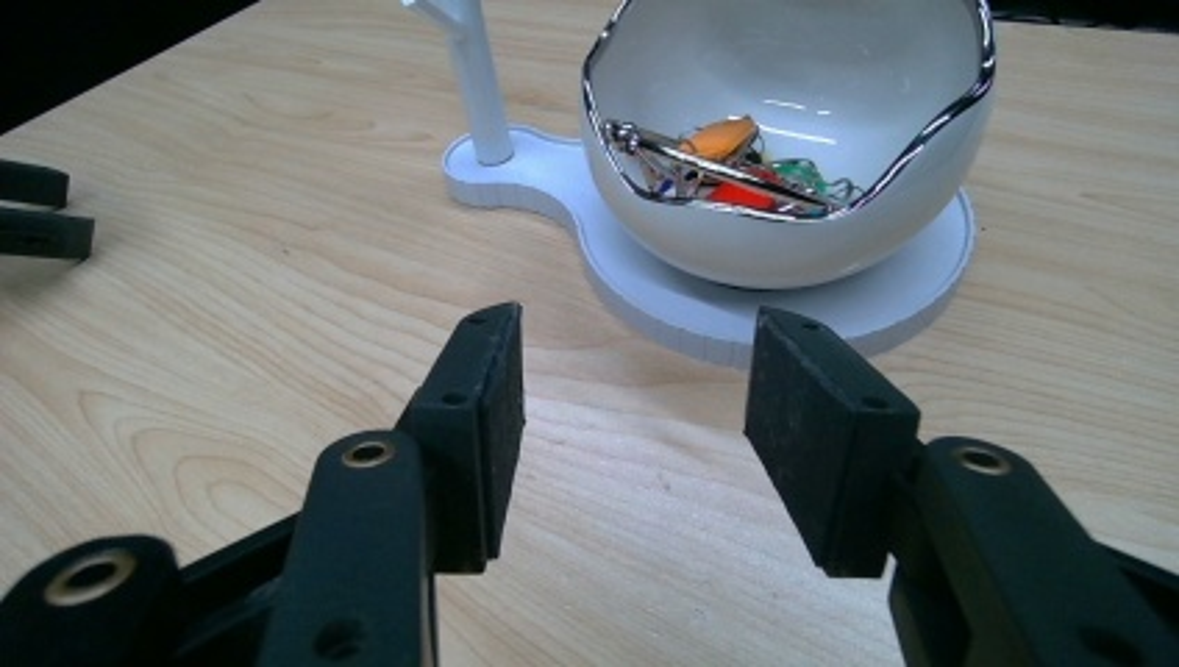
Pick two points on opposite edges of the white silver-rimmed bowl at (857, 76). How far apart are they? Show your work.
Physical size ≈ 12.1 cm
Opposite edges: (585, 144), (977, 144)
Apparent size = 977 − 585 = 392 px
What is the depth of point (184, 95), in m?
0.47
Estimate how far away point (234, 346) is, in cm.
27.5
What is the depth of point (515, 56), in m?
0.43
